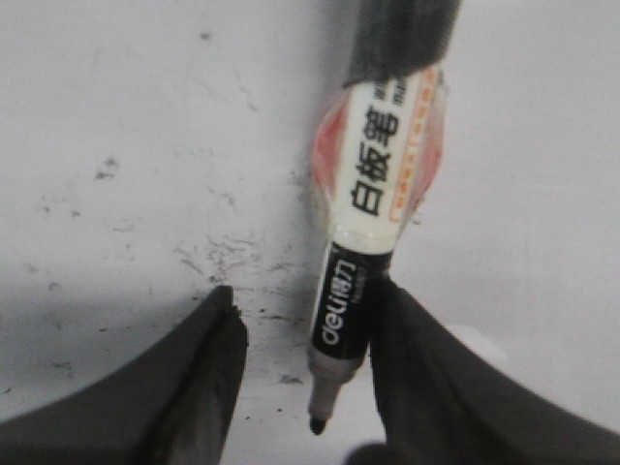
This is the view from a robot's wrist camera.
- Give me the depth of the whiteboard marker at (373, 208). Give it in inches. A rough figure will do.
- About 4 in.
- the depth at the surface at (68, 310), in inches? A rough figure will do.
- About 5 in.
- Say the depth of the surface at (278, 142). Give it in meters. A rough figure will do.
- About 0.12 m.
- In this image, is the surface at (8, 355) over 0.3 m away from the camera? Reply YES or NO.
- NO.
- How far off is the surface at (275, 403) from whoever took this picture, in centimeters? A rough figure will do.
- About 15 cm.
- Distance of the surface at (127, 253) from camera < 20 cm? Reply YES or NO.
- YES.
